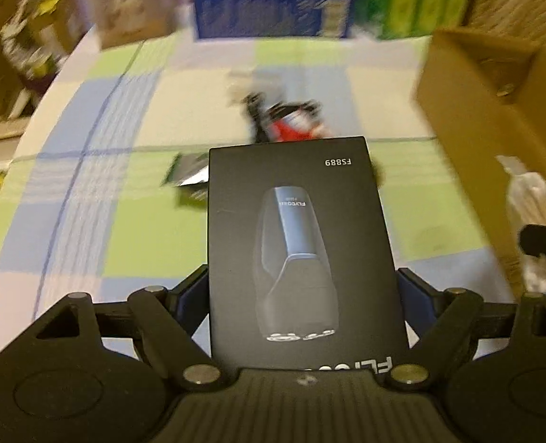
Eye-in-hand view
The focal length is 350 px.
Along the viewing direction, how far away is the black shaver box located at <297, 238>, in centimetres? I'd estimate 14.4cm.
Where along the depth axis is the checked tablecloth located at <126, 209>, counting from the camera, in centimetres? Roughly 36.0cm.
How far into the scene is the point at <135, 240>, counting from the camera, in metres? The depth is 0.339m.
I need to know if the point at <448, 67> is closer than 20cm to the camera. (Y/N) N.
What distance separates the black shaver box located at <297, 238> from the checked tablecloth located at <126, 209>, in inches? 10.7in or so.
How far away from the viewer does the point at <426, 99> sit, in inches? Looks like 17.2in.
